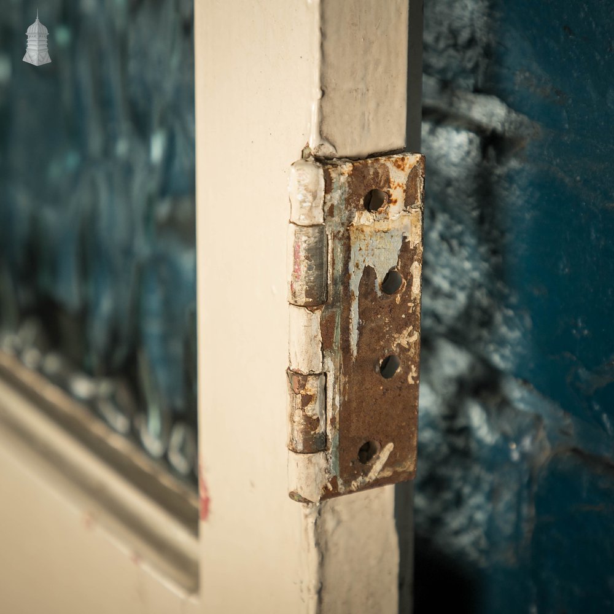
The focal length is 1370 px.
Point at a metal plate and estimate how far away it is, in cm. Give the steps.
Position in the image: (361, 321)
Edges: (354, 490), (369, 159)
Span in pixels = sqrt((369 - 354)**2 + (490 - 159)**2) = 331 px
Real span ~ 10.0 cm
Distance = focal length * real span / span in pixels = 1370 * 10.0 / 331 = 41.4 cm
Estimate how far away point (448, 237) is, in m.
0.48
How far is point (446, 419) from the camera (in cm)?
49.2
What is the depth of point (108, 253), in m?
0.57
